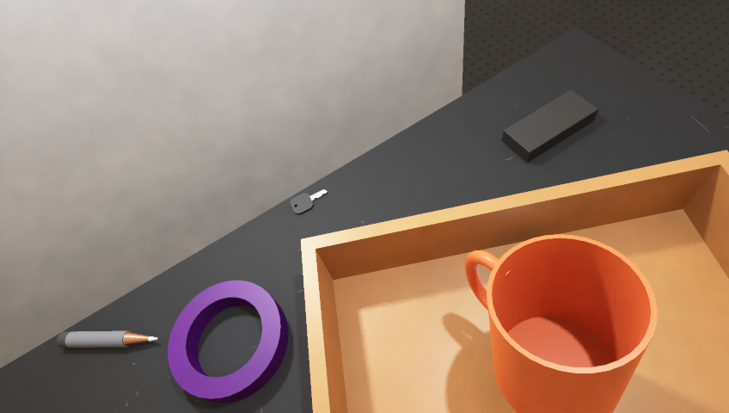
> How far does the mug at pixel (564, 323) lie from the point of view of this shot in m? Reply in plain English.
0.351 m, roughly.
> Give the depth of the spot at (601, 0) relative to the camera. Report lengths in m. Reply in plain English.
1.549 m from the camera.
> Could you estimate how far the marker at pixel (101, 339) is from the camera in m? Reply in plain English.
The marker at pixel (101, 339) sits about 0.445 m away.
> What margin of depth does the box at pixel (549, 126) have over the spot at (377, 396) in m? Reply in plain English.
It's 0.104 m farther away.
